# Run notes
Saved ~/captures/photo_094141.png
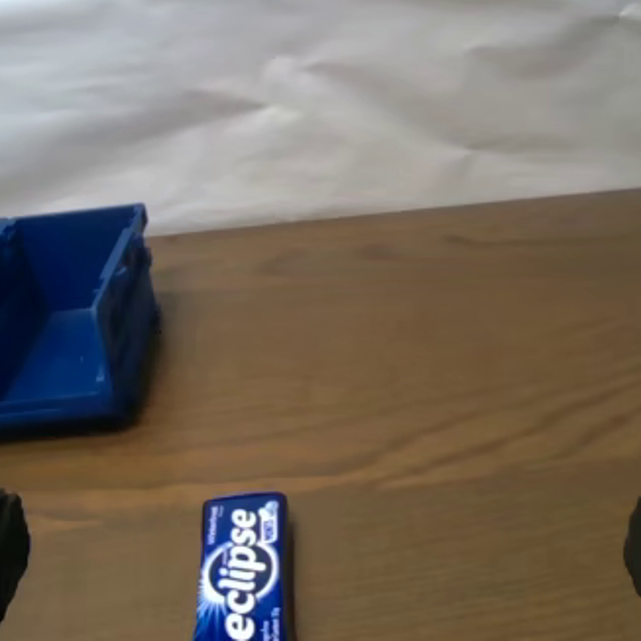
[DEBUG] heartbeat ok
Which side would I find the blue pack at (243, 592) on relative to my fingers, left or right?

Left

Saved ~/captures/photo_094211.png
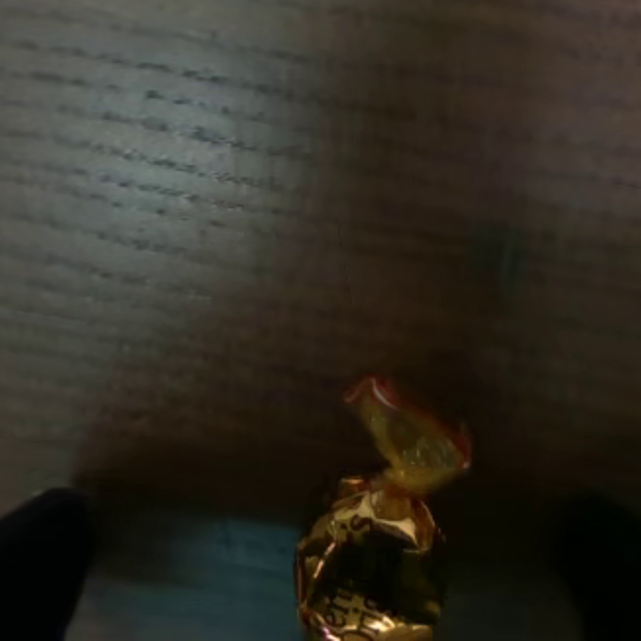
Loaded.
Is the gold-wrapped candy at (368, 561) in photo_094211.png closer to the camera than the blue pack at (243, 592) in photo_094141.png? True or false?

True

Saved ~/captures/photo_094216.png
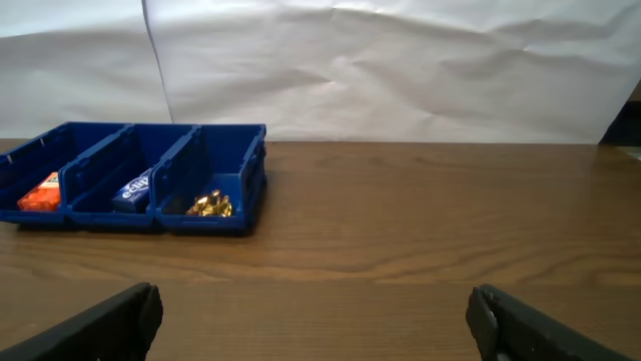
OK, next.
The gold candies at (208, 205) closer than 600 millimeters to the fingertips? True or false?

True

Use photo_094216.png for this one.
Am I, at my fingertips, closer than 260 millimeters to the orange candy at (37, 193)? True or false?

False

